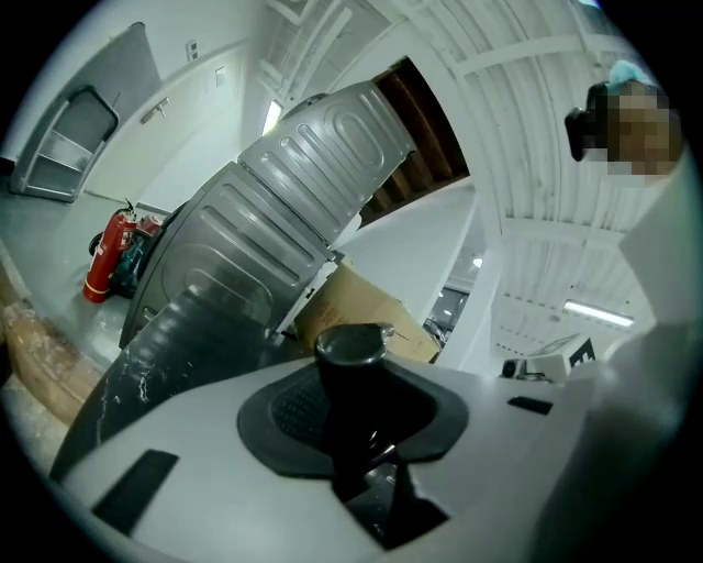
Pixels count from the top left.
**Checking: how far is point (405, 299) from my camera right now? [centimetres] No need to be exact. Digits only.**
124

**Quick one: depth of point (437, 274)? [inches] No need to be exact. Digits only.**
47

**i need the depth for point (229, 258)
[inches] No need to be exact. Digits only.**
18

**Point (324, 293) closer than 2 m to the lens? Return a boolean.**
True

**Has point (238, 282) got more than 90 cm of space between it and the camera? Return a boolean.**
False

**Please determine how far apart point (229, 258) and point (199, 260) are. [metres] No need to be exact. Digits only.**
0.10

